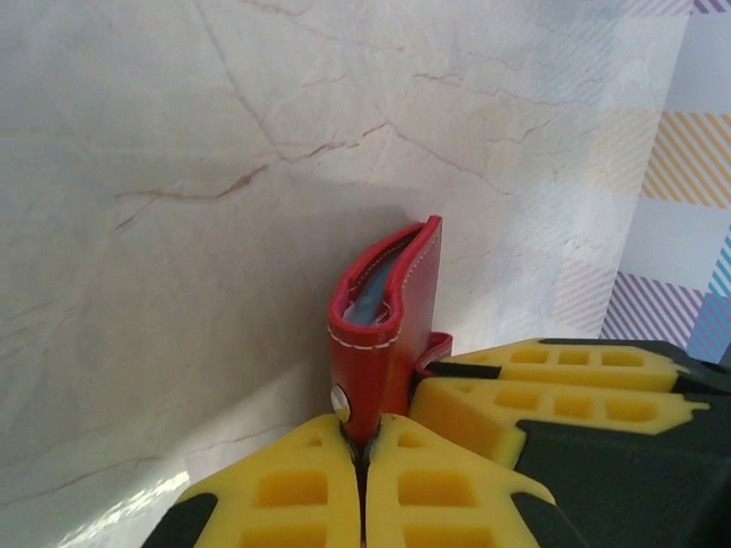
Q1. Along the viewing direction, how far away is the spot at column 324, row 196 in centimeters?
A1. 10.4 cm.

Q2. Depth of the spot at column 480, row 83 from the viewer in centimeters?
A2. 14.3 cm.

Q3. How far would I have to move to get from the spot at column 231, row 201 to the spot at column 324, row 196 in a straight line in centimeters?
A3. 2.5 cm.

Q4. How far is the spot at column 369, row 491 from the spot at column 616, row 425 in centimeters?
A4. 5.9 cm.

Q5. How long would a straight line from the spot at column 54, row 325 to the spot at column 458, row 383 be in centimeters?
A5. 9.1 cm.

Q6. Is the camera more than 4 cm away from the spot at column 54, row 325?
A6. Yes.

